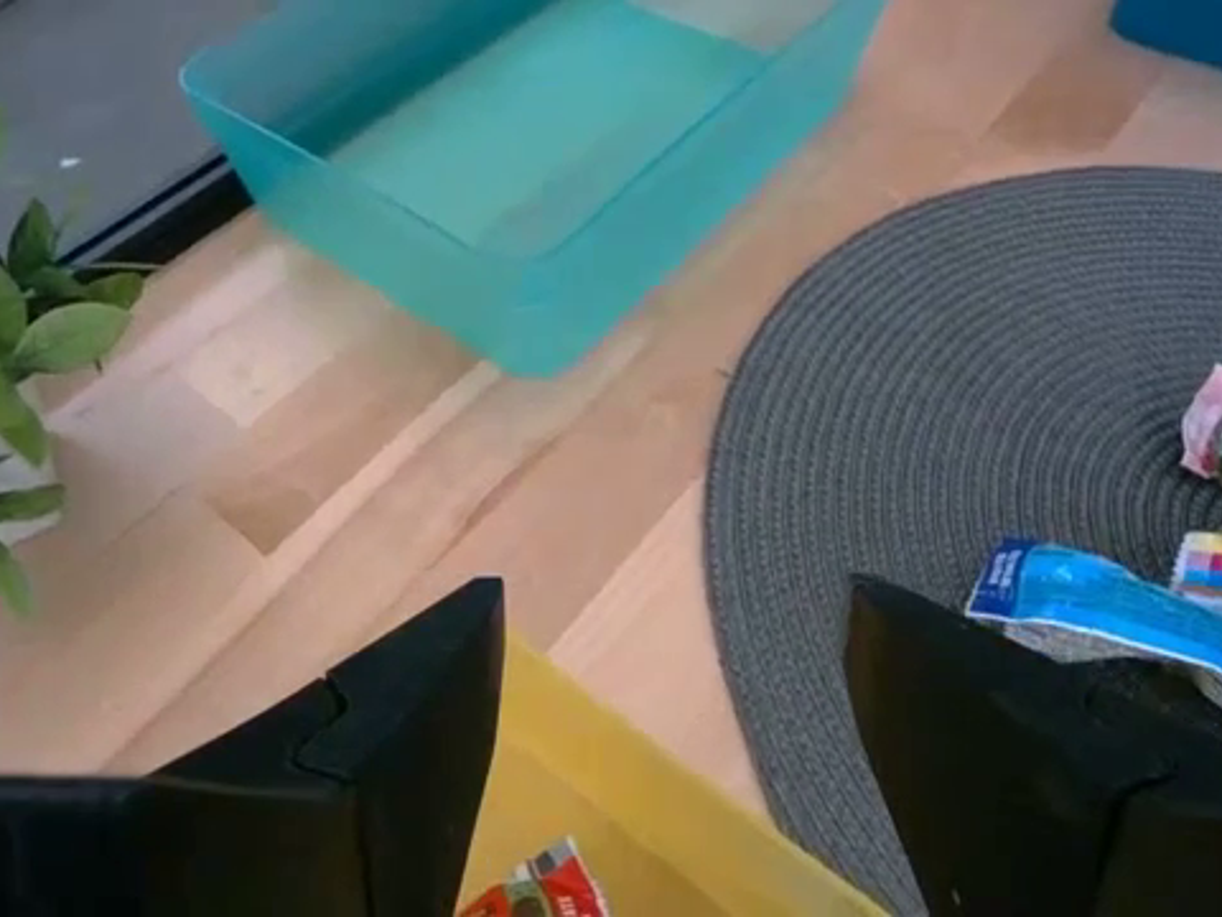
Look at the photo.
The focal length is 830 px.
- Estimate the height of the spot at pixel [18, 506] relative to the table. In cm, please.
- 4.4 cm
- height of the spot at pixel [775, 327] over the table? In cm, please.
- 0.0 cm
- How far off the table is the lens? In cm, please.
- 23.7 cm
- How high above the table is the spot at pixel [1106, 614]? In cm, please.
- 3.3 cm
